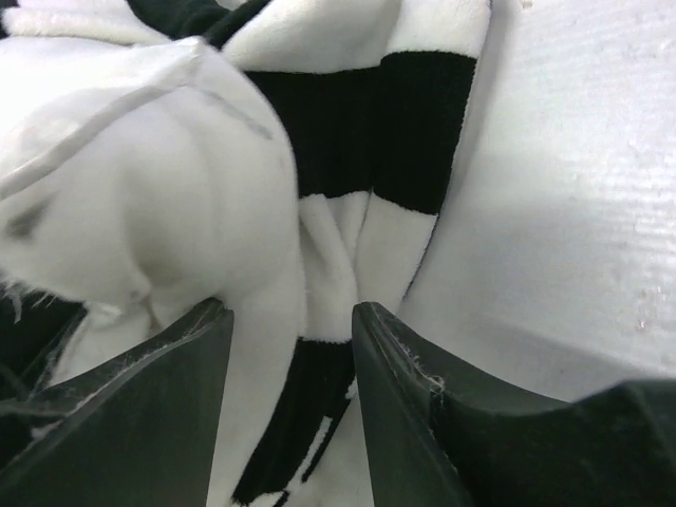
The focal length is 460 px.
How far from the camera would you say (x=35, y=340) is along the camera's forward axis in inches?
5.01

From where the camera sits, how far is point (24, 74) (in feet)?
0.46

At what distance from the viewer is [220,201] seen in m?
0.13

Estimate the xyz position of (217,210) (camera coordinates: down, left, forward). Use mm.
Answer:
(-13, 36, 133)

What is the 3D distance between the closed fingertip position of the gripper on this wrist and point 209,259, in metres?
0.03

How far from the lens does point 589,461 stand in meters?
0.04

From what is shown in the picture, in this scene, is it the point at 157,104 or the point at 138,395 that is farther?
the point at 157,104

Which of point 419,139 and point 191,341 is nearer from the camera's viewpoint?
point 191,341

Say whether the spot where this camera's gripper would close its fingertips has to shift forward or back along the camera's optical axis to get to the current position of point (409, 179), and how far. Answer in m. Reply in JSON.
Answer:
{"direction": "forward", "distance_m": 0.036}

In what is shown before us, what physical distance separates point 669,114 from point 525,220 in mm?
48

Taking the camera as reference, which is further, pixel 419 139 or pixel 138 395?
pixel 419 139

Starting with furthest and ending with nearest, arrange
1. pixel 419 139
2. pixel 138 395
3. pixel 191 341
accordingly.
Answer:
pixel 419 139 > pixel 191 341 > pixel 138 395

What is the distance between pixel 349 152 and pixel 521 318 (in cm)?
8.9

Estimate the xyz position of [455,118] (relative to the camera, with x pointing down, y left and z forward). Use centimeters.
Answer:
(-5.0, -4.3, 17.3)

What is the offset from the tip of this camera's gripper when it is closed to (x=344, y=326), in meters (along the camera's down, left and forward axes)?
(0.012, -0.018, 0.039)

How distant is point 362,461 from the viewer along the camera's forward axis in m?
0.22

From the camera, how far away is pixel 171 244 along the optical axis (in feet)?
0.42

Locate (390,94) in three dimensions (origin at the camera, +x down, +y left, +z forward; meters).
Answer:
(-0.062, -0.020, 0.181)

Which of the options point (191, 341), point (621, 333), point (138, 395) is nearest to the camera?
point (138, 395)

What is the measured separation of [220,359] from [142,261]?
0.04 m

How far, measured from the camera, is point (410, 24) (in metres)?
0.17

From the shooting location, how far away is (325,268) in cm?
18.5

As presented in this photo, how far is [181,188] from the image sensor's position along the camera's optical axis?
124mm

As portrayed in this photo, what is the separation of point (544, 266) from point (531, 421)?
12.2 centimetres

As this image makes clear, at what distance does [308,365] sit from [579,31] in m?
0.15

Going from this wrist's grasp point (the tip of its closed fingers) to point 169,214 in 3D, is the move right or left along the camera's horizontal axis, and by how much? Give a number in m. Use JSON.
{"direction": "left", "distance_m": 0.031}

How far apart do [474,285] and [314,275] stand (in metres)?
0.06
